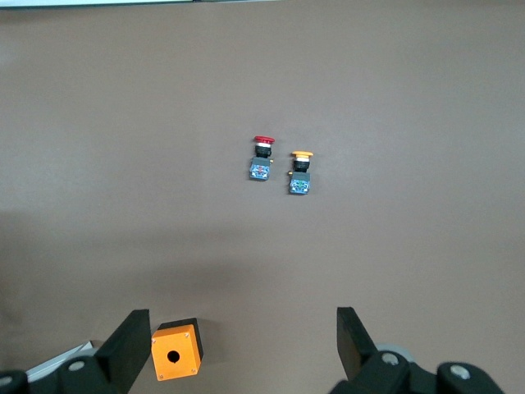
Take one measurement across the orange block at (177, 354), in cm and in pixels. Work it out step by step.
Actual size ≈ 9.7 cm
Endpoints: (171, 321), (181, 376)
Size in pixels = sqrt((181 - 171)^2 + (376 - 321)^2) = 56 px
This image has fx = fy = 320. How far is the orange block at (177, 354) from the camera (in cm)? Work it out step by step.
Depth = focal length * actual size / size in pixels = 320 * 9.7 / 56 = 55.4 cm
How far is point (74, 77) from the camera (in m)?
0.594
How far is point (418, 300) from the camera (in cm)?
61.1
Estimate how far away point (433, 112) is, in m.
0.597
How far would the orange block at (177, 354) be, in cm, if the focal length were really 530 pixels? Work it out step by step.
Depth = focal length * actual size / size in pixels = 530 * 9.7 / 56 = 91.8 cm
